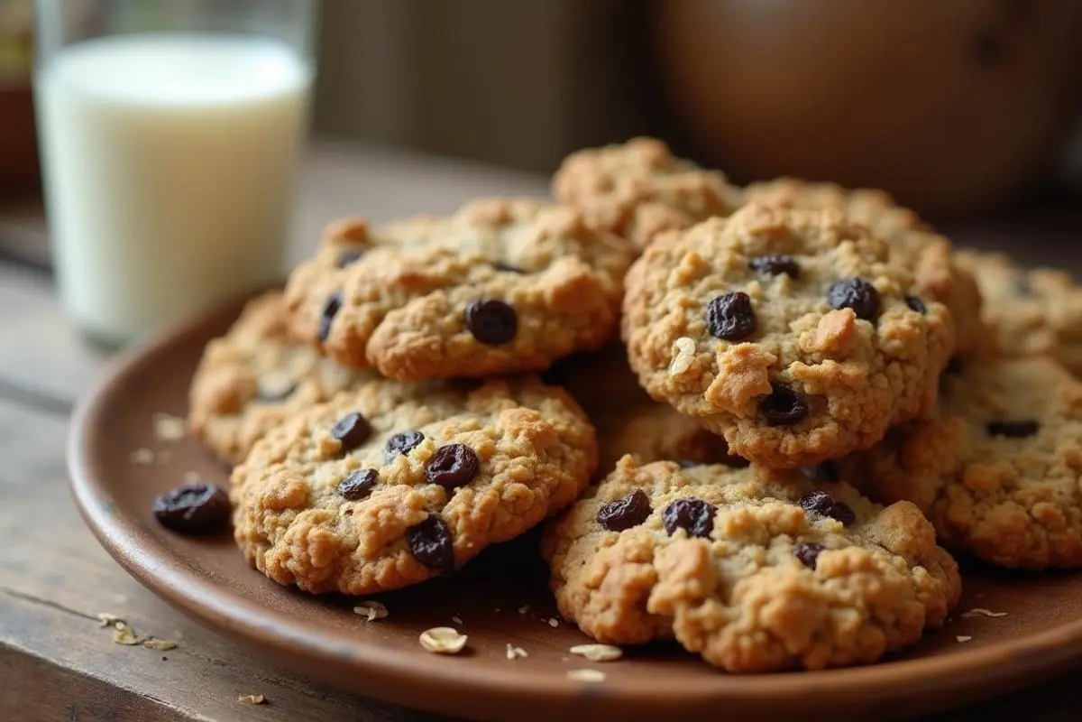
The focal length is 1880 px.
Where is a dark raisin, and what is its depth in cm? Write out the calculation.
Location: (193, 508)
Edges: (153, 510), (228, 506)
Apparent span = sqrt((228 - 153)^2 + (510 - 506)^2) = 75 px
Actual span ≈ 1.4 cm
Distance from the camera = focal length * actual span / apparent span = 1880 * 1.4 / 75 = 35.1 cm
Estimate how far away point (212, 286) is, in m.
0.473
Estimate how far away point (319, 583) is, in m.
0.324
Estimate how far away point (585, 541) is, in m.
0.324
